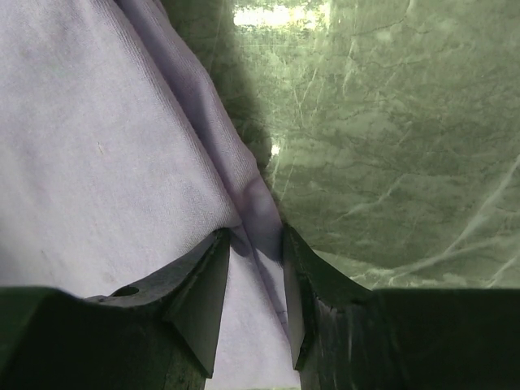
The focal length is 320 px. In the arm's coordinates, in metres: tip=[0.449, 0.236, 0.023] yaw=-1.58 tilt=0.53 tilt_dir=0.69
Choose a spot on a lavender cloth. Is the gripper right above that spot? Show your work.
Lavender cloth: pixel (127, 162)
Spot straight below the gripper: (255, 232)
Gap right in the picture ≈ -0.057 m
Gap up in the picture ≈ 0.031 m
Picture right, in the arm's axes = (cos(yaw), sin(yaw)) = (cos(-1.58), sin(-1.58)) = (-0.009, -1.000)
Picture up, in the arm's axes = (-sin(yaw), cos(yaw)) = (1.000, -0.009)
Move = gap right × picture right + gap up × picture up = -0.057 × (-0.009, -1.000) + 0.031 × (1.000, -0.009) = (0.032, 0.057) m
Goal = tip + move = (0.449, 0.236) + (0.032, 0.057) = (0.481, 0.293) m
Length of the move = √(0.032² + 0.057²) = 0.065 m
Lined up (within 0.02 m)? 0.065 ≥ 0.02, so no
